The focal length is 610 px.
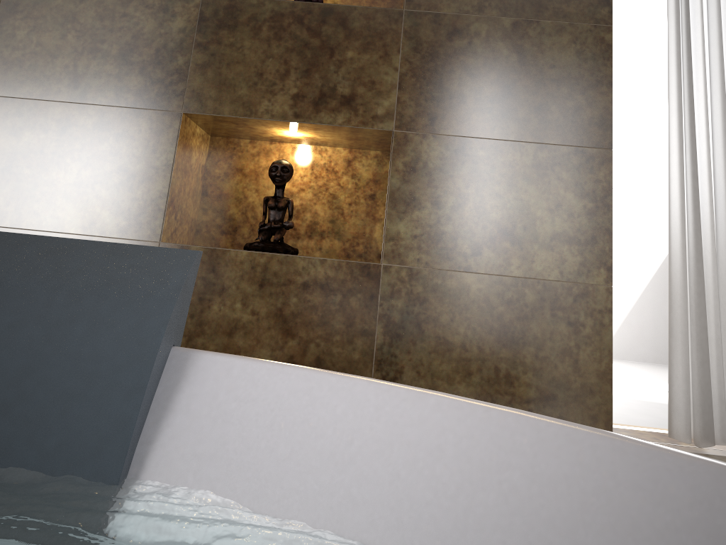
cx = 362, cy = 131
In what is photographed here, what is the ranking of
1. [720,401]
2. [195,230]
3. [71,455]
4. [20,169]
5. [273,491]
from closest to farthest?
1. [273,491]
2. [71,455]
3. [720,401]
4. [20,169]
5. [195,230]

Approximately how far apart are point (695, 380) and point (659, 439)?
0.20 m

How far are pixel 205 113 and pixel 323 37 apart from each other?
0.39 metres

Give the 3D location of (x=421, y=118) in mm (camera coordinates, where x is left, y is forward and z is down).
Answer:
(-160, 1676, -36)

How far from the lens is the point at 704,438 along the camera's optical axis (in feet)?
4.59

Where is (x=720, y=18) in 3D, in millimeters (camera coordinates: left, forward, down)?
(-971, 1664, -308)

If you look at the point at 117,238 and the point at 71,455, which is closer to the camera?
the point at 71,455

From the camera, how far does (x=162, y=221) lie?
1.63 meters

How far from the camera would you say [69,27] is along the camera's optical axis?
69.5 inches

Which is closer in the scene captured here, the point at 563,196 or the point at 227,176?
the point at 563,196

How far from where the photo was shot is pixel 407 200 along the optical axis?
5.33 ft

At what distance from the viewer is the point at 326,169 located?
1939 mm

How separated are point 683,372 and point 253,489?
122 centimetres

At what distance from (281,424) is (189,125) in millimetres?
1224

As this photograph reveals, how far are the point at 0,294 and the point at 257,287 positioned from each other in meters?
0.85

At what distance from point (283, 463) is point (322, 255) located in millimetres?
1254

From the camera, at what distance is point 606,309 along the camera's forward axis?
155 cm

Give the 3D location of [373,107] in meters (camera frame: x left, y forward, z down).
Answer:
(-0.03, 1.69, -0.07)

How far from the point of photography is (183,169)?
5.71 ft

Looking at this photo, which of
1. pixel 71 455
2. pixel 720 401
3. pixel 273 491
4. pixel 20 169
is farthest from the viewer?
pixel 20 169

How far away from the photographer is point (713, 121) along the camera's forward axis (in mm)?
1602

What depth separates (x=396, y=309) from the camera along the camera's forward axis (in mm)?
1558

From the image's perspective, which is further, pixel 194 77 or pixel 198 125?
pixel 198 125
